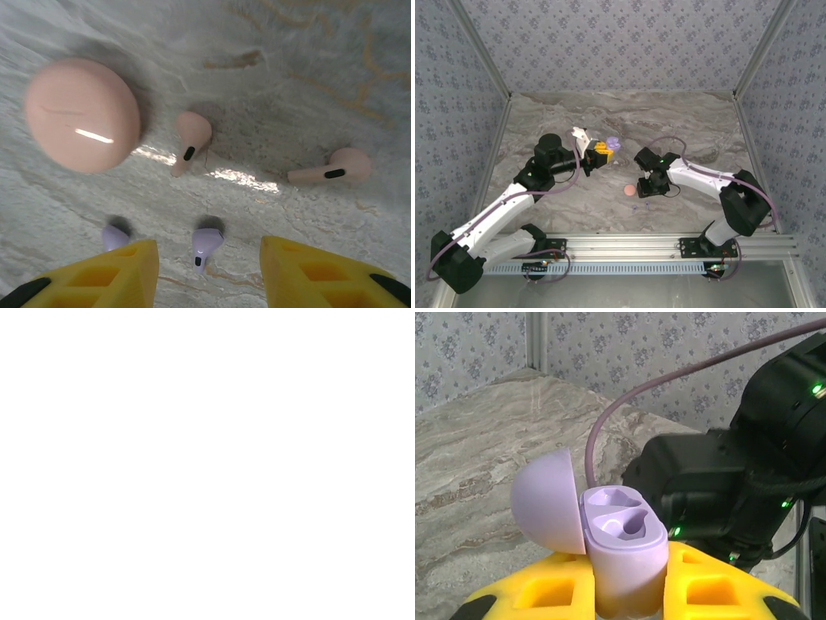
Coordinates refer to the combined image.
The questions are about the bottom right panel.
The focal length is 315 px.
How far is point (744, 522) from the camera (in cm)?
22.4
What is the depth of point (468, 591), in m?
0.358
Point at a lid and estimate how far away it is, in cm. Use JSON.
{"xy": [546, 503], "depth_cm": 7.0}
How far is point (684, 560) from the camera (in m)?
0.080
